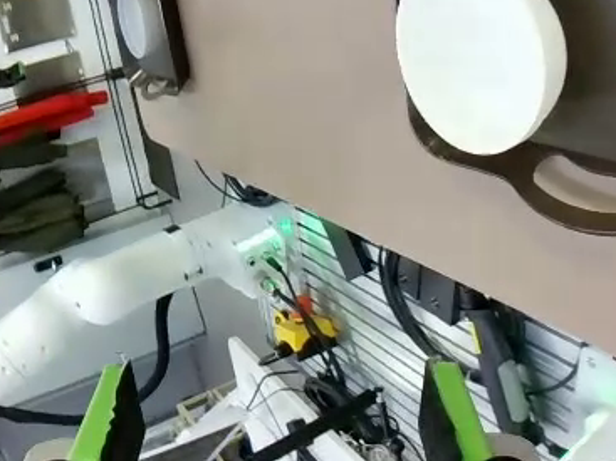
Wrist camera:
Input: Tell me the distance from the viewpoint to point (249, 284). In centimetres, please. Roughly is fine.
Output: Around 108 centimetres.
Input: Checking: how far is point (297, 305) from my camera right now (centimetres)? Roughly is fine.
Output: Around 103 centimetres.
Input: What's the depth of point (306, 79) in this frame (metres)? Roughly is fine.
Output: Around 0.58 metres.
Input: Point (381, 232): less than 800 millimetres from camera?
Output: Yes.
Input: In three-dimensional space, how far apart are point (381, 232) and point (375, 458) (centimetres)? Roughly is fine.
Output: Around 60 centimetres.
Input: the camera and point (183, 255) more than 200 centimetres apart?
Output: No.
